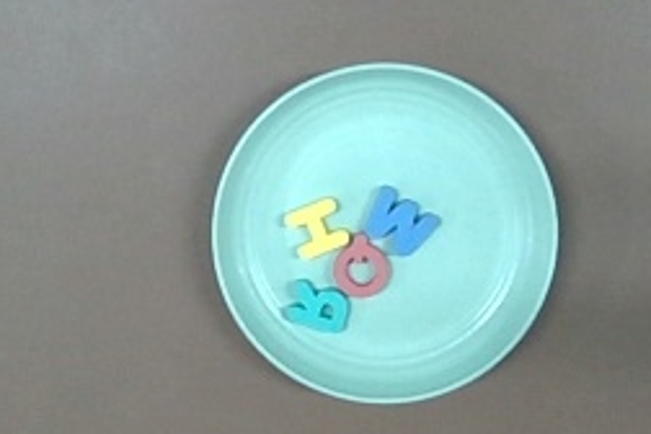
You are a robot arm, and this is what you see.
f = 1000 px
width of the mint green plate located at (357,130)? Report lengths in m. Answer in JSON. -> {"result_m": 0.199}
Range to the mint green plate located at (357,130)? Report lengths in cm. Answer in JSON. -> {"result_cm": 59.5}
